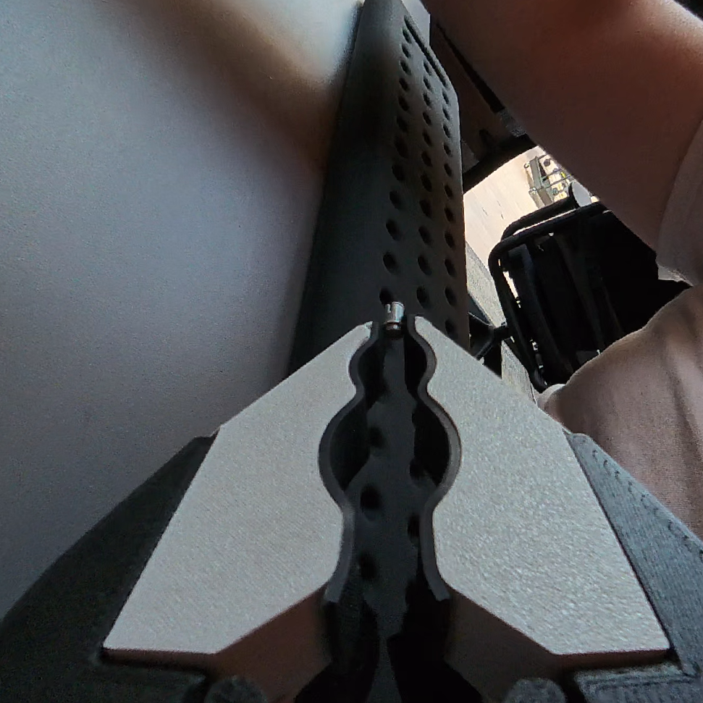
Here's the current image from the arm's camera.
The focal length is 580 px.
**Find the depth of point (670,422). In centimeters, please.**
28.2 centimeters.

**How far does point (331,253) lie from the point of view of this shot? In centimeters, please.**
22.8 centimeters.

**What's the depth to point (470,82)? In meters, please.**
0.872 meters.

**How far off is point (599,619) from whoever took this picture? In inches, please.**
2.5 inches.

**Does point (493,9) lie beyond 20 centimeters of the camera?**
Yes.

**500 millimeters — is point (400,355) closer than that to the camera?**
Yes.

